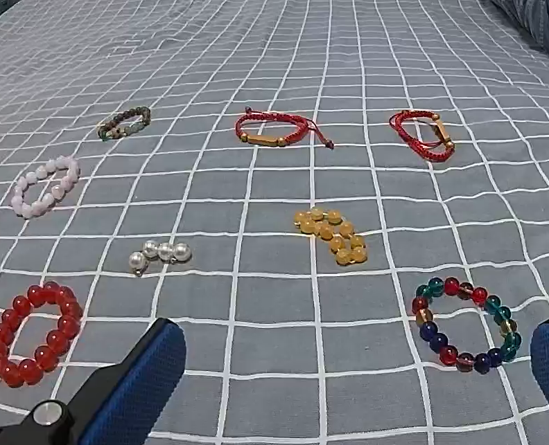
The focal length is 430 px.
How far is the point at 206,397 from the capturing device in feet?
0.666

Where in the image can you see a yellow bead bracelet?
(330, 235)

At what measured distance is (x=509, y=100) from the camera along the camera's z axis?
416 mm

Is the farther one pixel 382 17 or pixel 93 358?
pixel 382 17

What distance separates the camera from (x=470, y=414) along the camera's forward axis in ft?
0.581

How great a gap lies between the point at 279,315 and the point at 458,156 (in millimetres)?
217

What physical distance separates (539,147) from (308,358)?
0.952 feet

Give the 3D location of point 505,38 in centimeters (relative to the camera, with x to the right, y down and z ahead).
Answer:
(41.9, -34.9, 65.8)

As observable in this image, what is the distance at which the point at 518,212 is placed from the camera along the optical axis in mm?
282

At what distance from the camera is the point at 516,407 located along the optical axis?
0.573 ft

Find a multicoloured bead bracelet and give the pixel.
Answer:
(467, 325)

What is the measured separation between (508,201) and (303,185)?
6.33 inches

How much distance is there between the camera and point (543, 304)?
0.219m

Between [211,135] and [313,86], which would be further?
[313,86]

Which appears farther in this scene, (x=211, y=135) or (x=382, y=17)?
(x=382, y=17)

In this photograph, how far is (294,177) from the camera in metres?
0.340

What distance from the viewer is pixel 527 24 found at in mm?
620

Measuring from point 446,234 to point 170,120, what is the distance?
1.011 ft

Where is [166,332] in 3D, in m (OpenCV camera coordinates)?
(-0.029, 0.029, 0.108)
